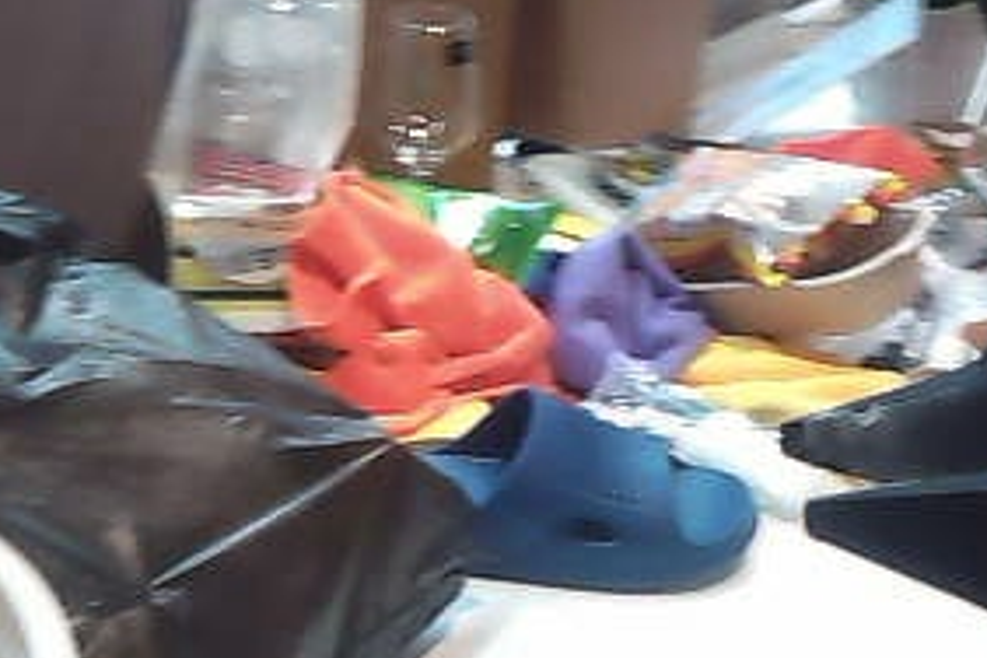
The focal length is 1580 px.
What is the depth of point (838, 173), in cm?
109.1
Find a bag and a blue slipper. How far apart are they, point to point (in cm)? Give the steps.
Bag: at (243, 551), depth ≈ 67.3 cm
Blue slipper: at (586, 502), depth ≈ 87.7 cm
Offset across the image ≈ 18.5 cm
Depth offset = 87.7 − 67.3 = 20.4 cm
Distance = √(offset across the image² + depth offset²) = √(18.5² + 20.4²) = 27.5 cm
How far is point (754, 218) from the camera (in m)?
1.064
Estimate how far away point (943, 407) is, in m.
0.447
